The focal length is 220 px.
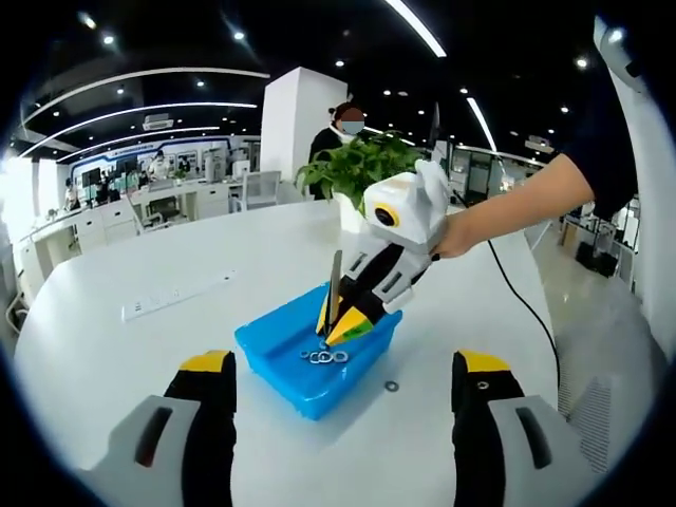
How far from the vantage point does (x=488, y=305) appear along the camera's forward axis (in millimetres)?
357

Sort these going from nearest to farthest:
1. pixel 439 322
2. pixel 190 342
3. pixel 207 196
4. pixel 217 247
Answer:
pixel 190 342 → pixel 439 322 → pixel 217 247 → pixel 207 196

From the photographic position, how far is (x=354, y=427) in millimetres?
166

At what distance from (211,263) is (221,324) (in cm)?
23.8

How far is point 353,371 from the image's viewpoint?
19.7 cm

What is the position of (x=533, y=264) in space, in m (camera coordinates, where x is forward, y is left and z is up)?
(0.563, -0.669, -0.035)

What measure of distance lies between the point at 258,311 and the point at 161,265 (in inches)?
13.48

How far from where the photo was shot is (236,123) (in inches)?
184.83

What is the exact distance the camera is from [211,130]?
4.523 metres

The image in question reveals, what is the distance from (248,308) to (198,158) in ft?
20.389

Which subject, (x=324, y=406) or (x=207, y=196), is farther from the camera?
(x=207, y=196)

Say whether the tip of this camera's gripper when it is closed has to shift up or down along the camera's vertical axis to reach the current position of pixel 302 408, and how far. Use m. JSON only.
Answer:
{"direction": "down", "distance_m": 0.078}

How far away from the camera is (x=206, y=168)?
2.688 meters

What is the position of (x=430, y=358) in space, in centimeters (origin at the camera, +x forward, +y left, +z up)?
(25.1, -11.4, -13.5)

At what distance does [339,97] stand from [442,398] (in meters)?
3.967

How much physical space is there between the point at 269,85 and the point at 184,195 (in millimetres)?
2341

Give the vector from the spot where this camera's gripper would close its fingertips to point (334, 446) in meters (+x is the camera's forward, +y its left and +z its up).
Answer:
(0.029, 0.011, -0.113)

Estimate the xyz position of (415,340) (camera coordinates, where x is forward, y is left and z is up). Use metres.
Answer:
(0.284, -0.103, -0.121)

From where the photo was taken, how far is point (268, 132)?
315.0cm

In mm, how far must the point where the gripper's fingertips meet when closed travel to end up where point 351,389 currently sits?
128

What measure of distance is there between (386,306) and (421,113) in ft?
17.276

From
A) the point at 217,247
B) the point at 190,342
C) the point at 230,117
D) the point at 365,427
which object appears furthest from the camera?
the point at 230,117

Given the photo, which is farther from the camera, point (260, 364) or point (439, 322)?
point (439, 322)

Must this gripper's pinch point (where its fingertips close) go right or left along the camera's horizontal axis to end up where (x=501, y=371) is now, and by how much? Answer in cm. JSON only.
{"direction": "right", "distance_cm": 6.8}

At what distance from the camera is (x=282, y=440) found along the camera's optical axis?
144 millimetres

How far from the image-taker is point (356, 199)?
60.4cm

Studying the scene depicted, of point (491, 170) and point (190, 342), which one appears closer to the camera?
point (190, 342)
